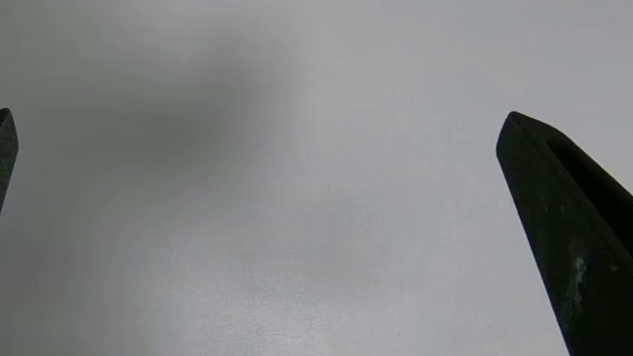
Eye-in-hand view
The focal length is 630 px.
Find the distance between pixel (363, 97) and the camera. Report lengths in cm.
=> Its depth is about 26 centimetres.
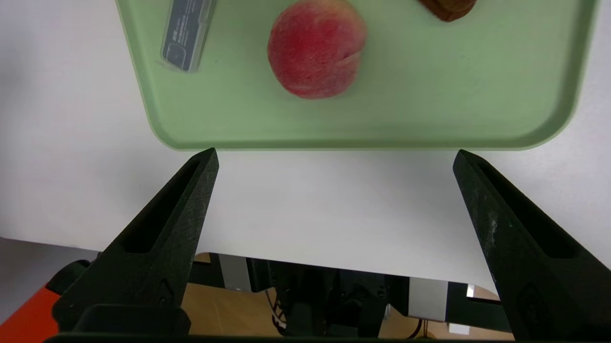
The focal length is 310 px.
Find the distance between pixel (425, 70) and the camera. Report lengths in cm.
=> Its depth is about 25 centimetres.
